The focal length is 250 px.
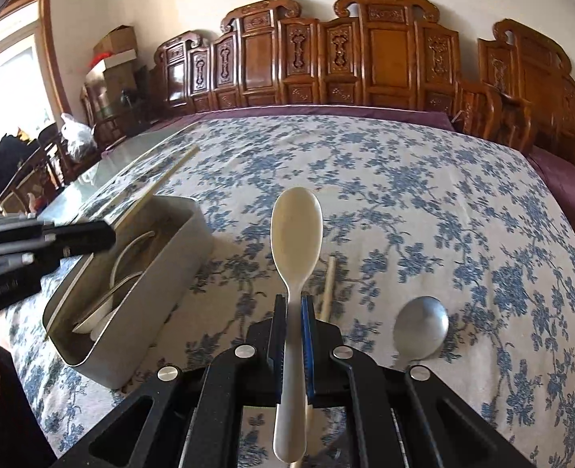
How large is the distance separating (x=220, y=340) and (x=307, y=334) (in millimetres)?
125

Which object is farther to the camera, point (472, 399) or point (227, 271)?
point (227, 271)

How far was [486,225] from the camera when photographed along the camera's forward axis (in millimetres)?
233

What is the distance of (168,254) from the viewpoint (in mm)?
200

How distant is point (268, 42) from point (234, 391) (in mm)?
1503

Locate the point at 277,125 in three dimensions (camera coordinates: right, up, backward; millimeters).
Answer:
(-24, 261, -560)

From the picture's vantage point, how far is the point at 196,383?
0.220ft

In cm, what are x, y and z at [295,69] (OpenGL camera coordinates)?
(3.9, 86.9, -110.0)

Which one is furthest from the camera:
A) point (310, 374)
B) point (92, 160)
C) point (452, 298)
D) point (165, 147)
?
point (92, 160)

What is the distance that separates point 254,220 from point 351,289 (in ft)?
0.476

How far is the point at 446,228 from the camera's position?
0.791ft

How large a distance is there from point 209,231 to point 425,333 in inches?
8.98

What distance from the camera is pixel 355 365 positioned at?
0.069m

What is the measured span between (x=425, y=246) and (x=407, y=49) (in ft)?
3.726

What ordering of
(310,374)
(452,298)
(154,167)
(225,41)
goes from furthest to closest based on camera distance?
(225,41), (154,167), (452,298), (310,374)

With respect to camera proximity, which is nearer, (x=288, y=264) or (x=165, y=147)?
(x=288, y=264)

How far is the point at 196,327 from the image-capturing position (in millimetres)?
196

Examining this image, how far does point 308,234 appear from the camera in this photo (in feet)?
0.487

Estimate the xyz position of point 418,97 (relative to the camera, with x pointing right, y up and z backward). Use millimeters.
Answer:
(607, 644, -914)

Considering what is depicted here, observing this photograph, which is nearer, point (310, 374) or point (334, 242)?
point (310, 374)

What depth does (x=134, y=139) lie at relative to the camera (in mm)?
830

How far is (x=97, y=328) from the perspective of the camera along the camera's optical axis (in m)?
0.174

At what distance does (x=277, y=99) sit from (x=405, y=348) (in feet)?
4.474
